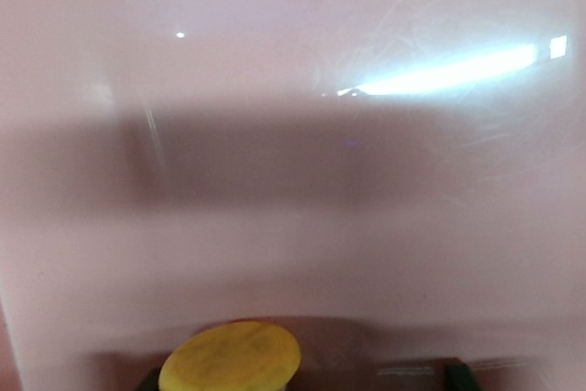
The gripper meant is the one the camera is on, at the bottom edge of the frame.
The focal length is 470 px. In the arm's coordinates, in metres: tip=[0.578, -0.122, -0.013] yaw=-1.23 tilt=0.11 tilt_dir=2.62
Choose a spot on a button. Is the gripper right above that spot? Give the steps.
Button: at (229, 370)
Where the gripper would land: (313, 388)
Offset right in the image ≈ -0.017 m
Offset up in the image ≈ 0.026 m
Image right, in the arm's axes = (cos(yaw), sin(yaw)) = (cos(-1.23), sin(-1.23)) = (0.334, -0.942)
Image up, in the arm's axes = (-sin(yaw), cos(yaw)) = (0.942, 0.334)
Move = offset right * image right + offset up * image up = -0.017 * (0.334, -0.942) + 0.026 * (0.942, 0.334) = (0.019, 0.025) m
Goal = tip + move = (0.578, -0.122) + (0.019, 0.025) = (0.597, -0.097) m
Length of the move = sqrt(0.019^2 + 0.025^2) = 0.031 m
Lined up (within 0.02 m)? 0.031 >= 0.02, so no
